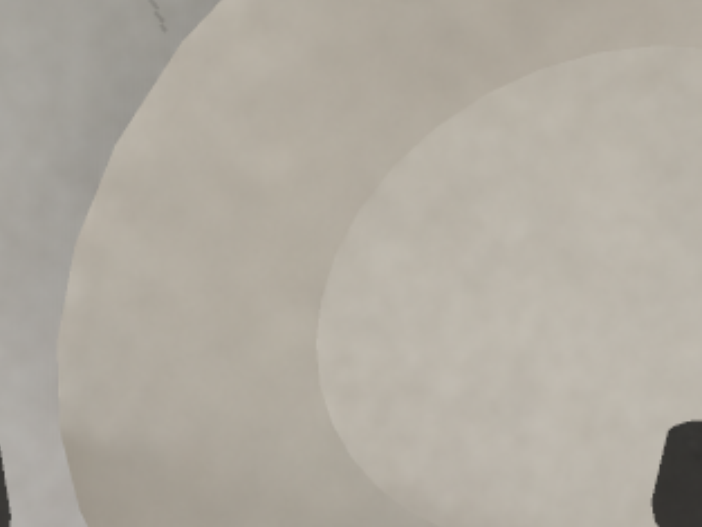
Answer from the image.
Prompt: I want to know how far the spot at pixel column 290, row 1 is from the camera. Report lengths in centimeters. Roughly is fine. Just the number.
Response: 8

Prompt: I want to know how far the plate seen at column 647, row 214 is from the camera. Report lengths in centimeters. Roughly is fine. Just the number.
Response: 11

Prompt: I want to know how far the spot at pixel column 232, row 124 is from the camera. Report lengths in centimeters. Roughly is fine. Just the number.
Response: 9

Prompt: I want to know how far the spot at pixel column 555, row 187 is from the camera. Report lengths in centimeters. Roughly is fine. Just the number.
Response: 11

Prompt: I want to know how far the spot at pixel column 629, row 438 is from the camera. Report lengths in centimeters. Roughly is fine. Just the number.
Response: 13

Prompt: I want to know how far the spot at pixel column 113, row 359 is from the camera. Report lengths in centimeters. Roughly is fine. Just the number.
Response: 10

